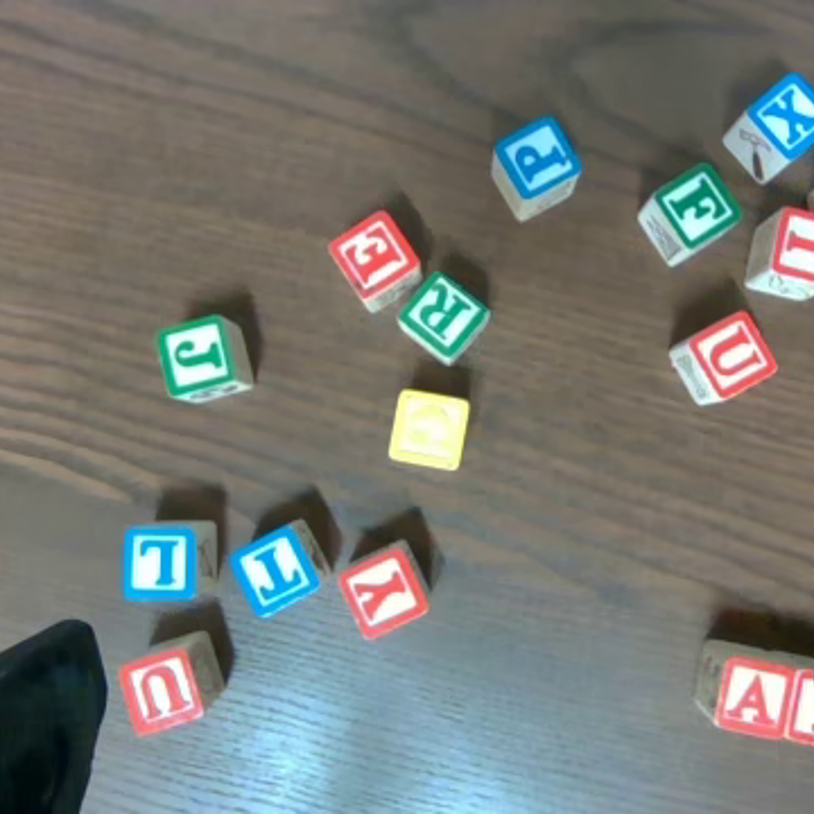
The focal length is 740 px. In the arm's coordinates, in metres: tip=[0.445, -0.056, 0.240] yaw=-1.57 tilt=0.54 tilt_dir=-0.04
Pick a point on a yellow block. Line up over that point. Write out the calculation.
Yellow block: at (433, 417)
Going straight down, the gripper lands at: (439, 526)
Gap right in the picture: about -0.004 m
Gap up in the picture: about 0.048 m
Picture right, in the arm's axes = (cos(yaw), sin(yaw)) = (cos(-1.57), sin(-1.57)) = (0.001, -1.000)
Picture up, in the arm's axes = (-sin(yaw), cos(yaw)) = (1.000, 0.001)
Move = gap right * picture right + gap up * picture up = -0.004 * (0.001, -1.000) + 0.048 * (1.000, 0.001) = (0.048, 0.004) m
New position = tip + move = (0.445, -0.056) + (0.048, 0.004) = (0.493, -0.052) m
Length of the move = sqrt(0.048^2 + 0.004^2) = 0.048 m
Lined up before the move (within 0.02 m)? 0.048 >= 0.02, so no
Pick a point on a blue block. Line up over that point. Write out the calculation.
Blue block: at (161, 546)
Going straight down, the gripper lands at: (439, 526)
Gap right in the picture: about -0.118 m
Gap up in the picture: about -0.007 m
Picture right, in the arm's axes = (cos(yaw), sin(yaw)) = (cos(-1.57), sin(-1.57)) = (0.001, -1.000)
Picture up, in the arm's axes = (-sin(yaw), cos(yaw)) = (1.000, 0.001)
Move = gap right * picture right + gap up * picture up = -0.118 * (0.001, -1.000) + (-0.007) * (1.000, 0.001) = (-0.007, 0.118) m
New position = tip + move = (0.445, -0.056) + (-0.007, 0.118) = (0.438, 0.062) m
Length of the move = sqrt((-0.007)^2 + 0.118^2) = 0.118 m
Lined up before the move (within 0.02 m)? 0.118 >= 0.02, so no
